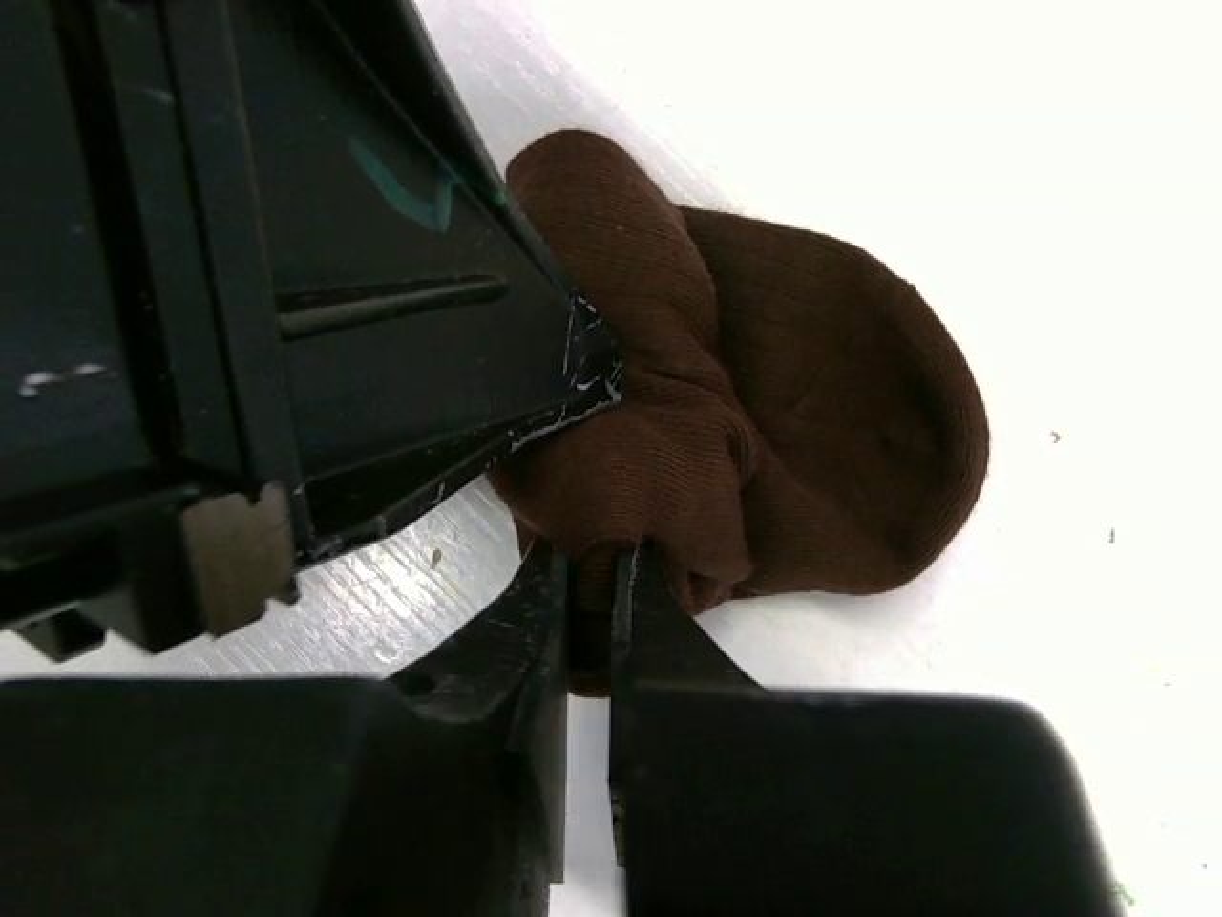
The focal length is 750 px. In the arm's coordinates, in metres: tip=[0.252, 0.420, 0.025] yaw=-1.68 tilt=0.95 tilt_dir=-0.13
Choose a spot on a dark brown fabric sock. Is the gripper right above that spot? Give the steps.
Dark brown fabric sock: at (795, 440)
Spot straight below the gripper: (601, 543)
Offset right in the picture ≈ 0.041 m
Offset up in the picture ≈ 0.022 m
Picture right, in the arm's axes = (cos(yaw), sin(yaw)) = (cos(-1.68), sin(-1.68)) = (-0.109, -0.994)
Picture up, in the arm's axes = (-sin(yaw), cos(yaw)) = (0.994, -0.109)
Move = offset right × picture right + offset up × picture up = 0.041 × (-0.109, -0.994) + 0.022 × (0.994, -0.109) = (0.017, -0.043) m
Goal = tip + move = (0.252, 0.420) + (0.017, -0.043) = (0.269, 0.377) m
Length of the move = √(0.017² + (-0.043)²) = 0.046 m
Lined up (within 0.02 m)? 0.046 ≥ 0.02, so no
